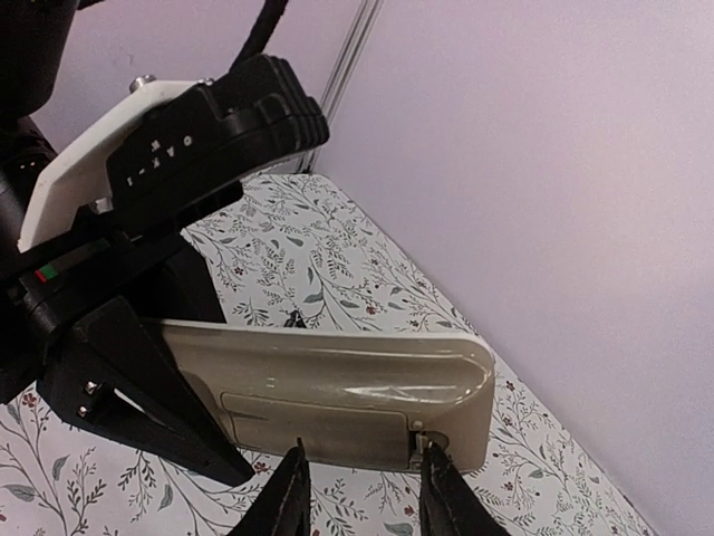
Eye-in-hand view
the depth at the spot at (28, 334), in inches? About 3.0 inches
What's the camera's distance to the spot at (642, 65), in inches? About 14.9 inches
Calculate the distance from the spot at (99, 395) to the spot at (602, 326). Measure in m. About 0.595 meters
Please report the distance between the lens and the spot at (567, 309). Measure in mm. About 524 millimeters
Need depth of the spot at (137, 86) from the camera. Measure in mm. About 68 millimeters
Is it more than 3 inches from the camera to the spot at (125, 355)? Yes
